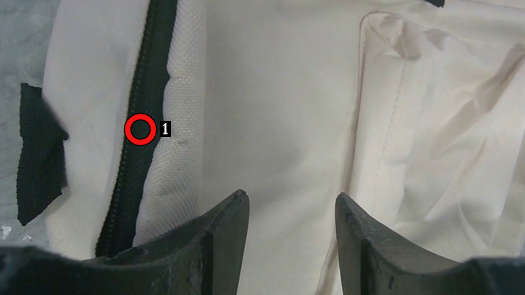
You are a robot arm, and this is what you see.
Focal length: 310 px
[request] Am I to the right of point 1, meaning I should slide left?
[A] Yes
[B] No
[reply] [A]
